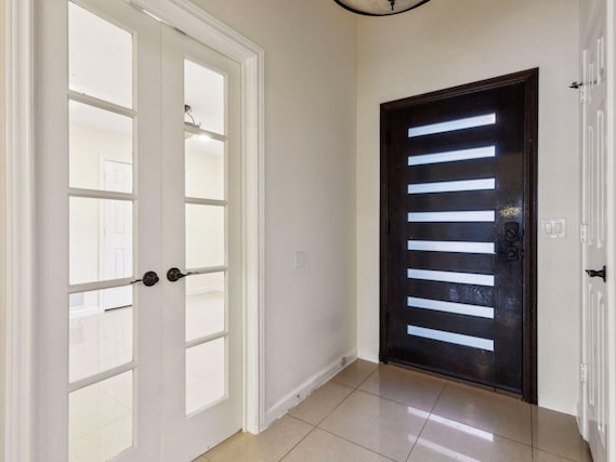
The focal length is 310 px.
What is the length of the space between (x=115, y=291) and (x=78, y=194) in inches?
16.5

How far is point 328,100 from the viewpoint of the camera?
7.96ft

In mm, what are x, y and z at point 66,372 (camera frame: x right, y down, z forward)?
(-894, 525, 1161)

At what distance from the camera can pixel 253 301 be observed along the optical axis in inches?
71.2

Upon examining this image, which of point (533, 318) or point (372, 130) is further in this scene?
point (372, 130)

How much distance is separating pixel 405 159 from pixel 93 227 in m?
2.21

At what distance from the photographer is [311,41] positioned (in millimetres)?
2250

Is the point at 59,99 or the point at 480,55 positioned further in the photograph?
the point at 480,55

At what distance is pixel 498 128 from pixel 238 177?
1.85 metres

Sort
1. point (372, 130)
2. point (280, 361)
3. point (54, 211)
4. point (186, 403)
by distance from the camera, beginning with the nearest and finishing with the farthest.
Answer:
point (54, 211), point (186, 403), point (280, 361), point (372, 130)

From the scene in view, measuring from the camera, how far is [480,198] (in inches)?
88.7

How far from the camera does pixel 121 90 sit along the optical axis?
1328mm

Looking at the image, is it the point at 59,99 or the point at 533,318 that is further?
the point at 533,318

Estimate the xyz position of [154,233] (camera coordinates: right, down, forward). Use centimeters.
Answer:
(-70, 1, 143)

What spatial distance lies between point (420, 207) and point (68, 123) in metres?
2.25

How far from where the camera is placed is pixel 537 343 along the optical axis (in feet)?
6.78

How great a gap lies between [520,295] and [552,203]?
0.65 metres

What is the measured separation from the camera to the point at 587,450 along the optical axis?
1660mm

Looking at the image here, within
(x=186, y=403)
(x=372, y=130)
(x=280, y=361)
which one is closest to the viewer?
(x=186, y=403)

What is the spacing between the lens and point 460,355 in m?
2.35

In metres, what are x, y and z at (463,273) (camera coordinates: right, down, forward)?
(1.17, 0.32, 2.33)

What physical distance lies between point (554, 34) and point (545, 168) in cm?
87

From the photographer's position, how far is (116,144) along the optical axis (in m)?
1.29
